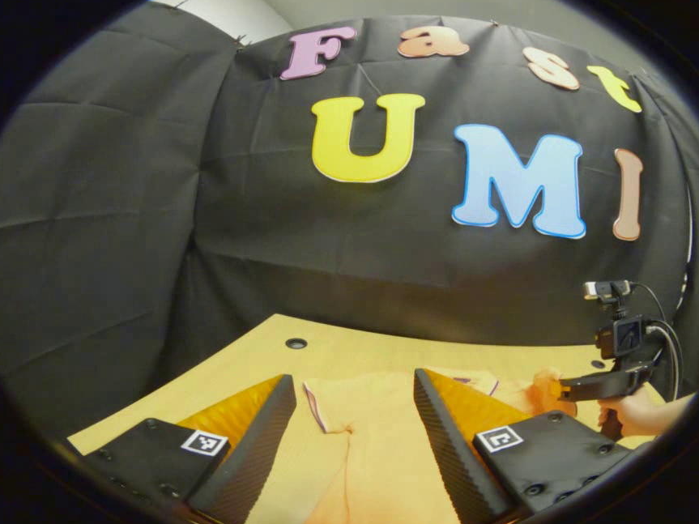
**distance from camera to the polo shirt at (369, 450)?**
11.8 in

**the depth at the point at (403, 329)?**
28.5 in

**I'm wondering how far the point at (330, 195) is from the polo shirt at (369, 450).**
28.3 in

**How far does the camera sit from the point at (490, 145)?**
23.4 in

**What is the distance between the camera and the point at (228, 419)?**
3.3 in

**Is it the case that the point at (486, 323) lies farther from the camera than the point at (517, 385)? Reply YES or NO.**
YES

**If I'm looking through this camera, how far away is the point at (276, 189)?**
31.3 in

